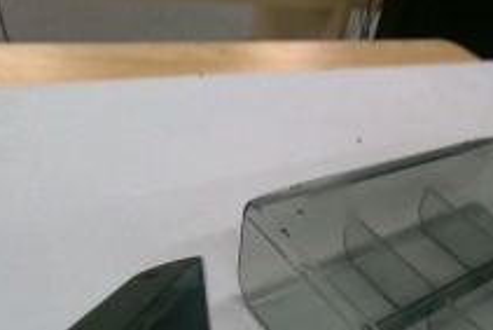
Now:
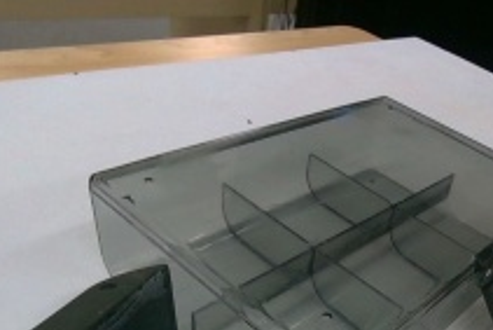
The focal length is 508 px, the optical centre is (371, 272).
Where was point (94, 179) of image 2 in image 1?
[250, 205]
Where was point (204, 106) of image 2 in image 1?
[317, 120]
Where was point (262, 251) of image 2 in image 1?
[381, 285]
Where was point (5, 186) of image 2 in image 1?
[145, 188]
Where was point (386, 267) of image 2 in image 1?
out of view
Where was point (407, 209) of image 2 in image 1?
out of view
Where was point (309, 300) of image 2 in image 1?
out of view
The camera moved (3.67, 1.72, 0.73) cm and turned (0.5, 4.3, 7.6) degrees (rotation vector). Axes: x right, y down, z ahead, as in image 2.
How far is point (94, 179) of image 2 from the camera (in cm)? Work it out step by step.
Same point in image 1: (250, 205)
Lens distortion: small
With the camera's turn undone = (250, 205) rotated by (-0.5, -4.3, -7.6) degrees = (201, 228)
Disparity in x = 201 − 94 = 107 px
Pixels from centre = 201 − 371 = -170 px
Depth = (focal length × move right − pixels from centre × move ahead) ÷ disparity = (508 × 3.67 − (-170) × 0.73) ÷ 107 = (1864.36 − (-124.1)) ÷ 107 = 1988.46 ÷ 107 = 18.6 cm
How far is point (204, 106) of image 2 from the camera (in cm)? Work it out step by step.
Same point in image 1: (317, 120)
Lens distortion: small
With the camera's turn undone = (317, 120) rotated by (-0.5, -4.3, -7.6) degrees = (259, 134)
Disparity in x = 259 − 204 = 55 px
Pixels from centre = 259 − 371 = -112 px
Depth = (focal length × move right − pixels from centre × move ahead) ÷ disparity = (508 × 3.67 − (-112) × 0.73) ÷ 55 = (1864.36 − (-81.76)) ÷ 55 = 1946.12 ÷ 55 = 35.4 cm
